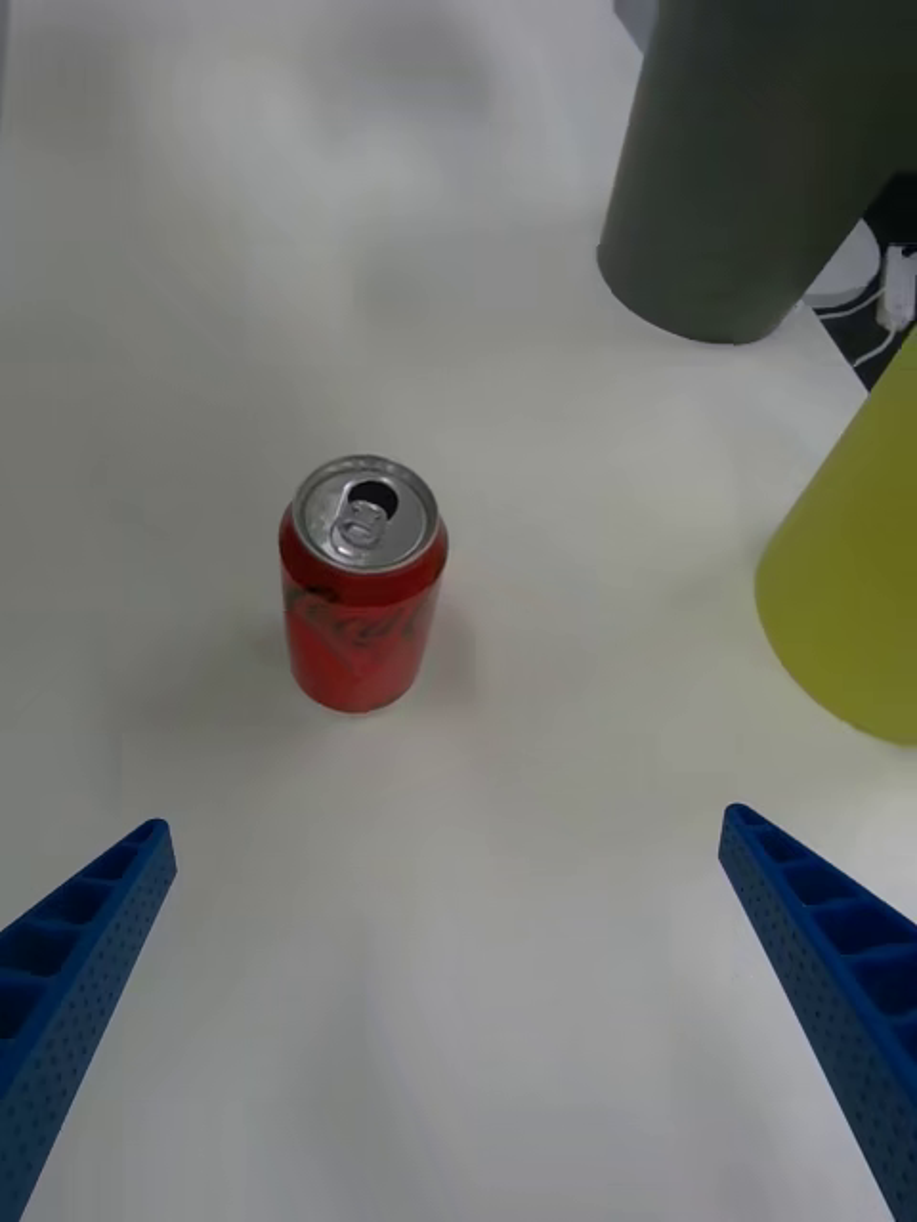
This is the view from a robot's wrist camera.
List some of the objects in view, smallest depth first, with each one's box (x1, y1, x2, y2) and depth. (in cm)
1. red soda can: [279, 454, 447, 712]; 27.3 cm
2. yellow cup: [757, 330, 917, 745]; 36.9 cm

